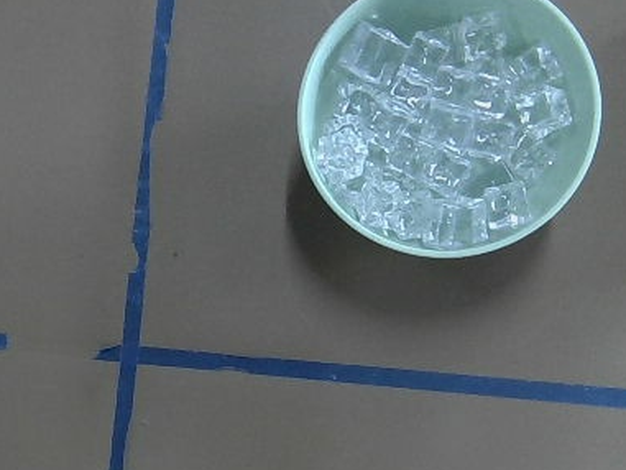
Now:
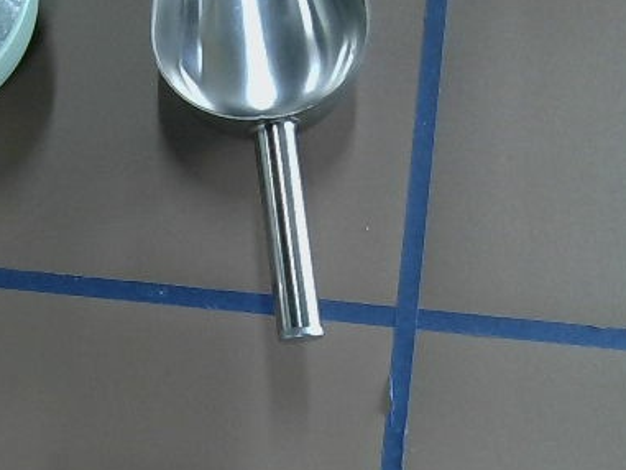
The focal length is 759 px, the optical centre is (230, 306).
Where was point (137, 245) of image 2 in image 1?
out of view
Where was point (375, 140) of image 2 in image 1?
out of view
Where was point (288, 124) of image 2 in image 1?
out of view
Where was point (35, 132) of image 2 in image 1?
[534, 244]
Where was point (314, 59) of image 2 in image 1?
out of view
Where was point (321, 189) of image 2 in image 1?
out of view
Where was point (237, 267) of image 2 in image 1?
out of view
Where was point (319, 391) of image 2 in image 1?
out of view
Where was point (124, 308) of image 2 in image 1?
out of view
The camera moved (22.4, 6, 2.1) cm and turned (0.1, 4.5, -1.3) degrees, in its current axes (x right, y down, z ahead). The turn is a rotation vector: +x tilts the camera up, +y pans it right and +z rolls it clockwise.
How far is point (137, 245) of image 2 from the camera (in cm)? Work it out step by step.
Same point in image 1: out of view, so can't triangulate
Depth by eye ≈ 37.5 cm
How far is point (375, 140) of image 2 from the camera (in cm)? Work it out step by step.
Same point in image 1: out of view, so can't triangulate
Depth by eye ≈ 37.1 cm
